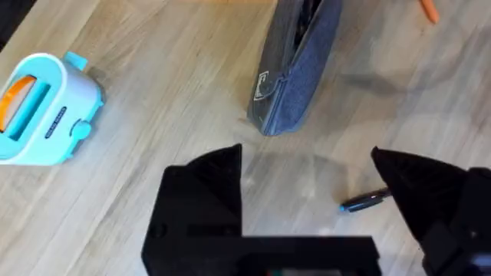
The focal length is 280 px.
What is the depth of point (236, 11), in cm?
41.8
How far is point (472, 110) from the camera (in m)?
0.389
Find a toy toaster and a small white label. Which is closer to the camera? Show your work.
Toy toaster: pixel (50, 95), depth ≈ 31.6 cm
Small white label: pixel (263, 76), depth ≈ 35.3 cm
Compare the depths: 31.6 < 35.3
Answer: toy toaster
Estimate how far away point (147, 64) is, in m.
0.413
